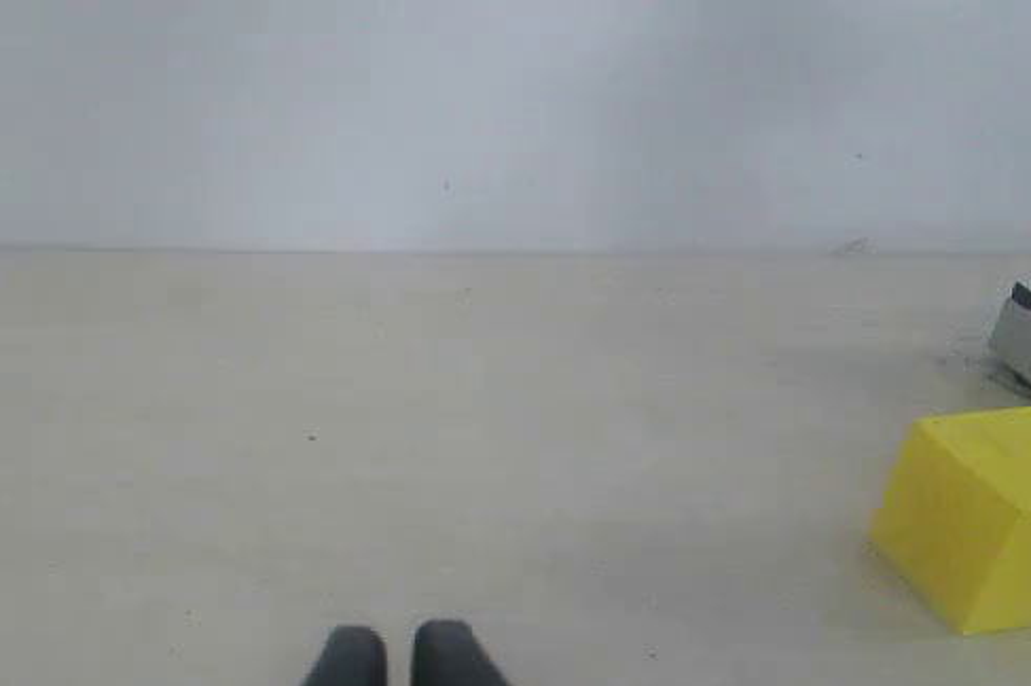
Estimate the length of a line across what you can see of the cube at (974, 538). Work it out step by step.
True size ≈ 8.5 cm
Opposite edges: (974, 411), (974, 632)
Size in the image = 632 - 411 = 221 px
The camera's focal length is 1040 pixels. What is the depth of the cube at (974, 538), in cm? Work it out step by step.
Distance = focal length * true size / size in the image = 1040 * 8.5 / 221 = 40.0 cm
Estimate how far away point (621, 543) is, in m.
0.430
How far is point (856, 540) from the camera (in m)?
0.438
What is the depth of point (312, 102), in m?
0.625
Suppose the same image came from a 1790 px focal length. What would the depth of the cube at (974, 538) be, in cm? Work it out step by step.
Distance = focal length * true size / size in the image = 1790 * 8.5 / 221 = 68.8 cm
